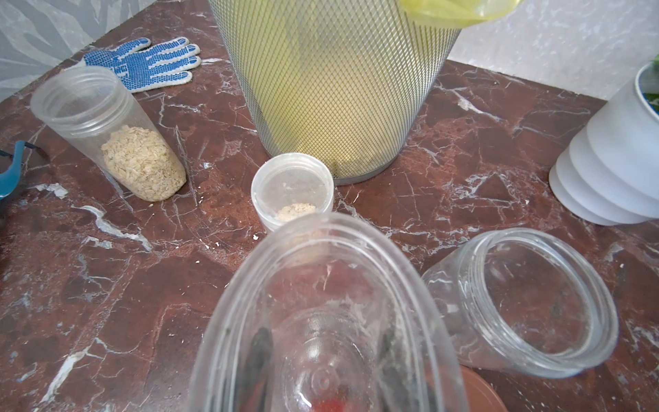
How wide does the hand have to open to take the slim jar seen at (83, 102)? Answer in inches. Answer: 2.5 in
